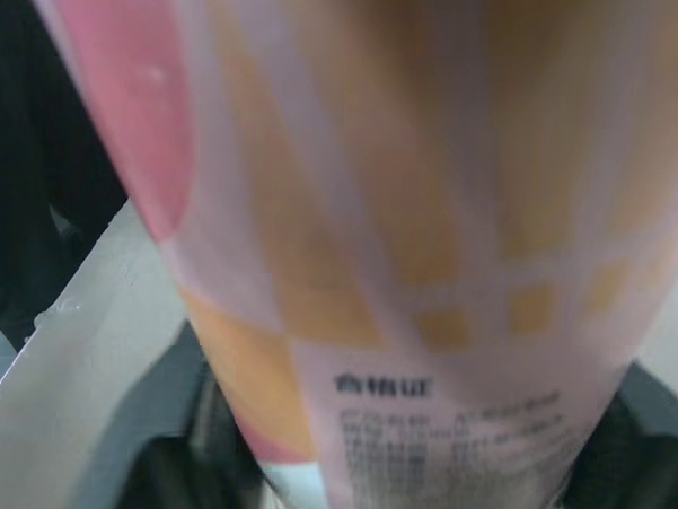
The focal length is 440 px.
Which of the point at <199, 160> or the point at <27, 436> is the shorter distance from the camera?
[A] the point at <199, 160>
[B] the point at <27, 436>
[A] the point at <199, 160>
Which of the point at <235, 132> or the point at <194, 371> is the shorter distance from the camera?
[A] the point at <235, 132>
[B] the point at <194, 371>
[A] the point at <235, 132>
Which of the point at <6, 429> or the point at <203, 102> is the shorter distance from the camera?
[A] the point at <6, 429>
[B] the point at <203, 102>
[B] the point at <203, 102>
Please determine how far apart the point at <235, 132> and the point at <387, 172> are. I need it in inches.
0.5 in
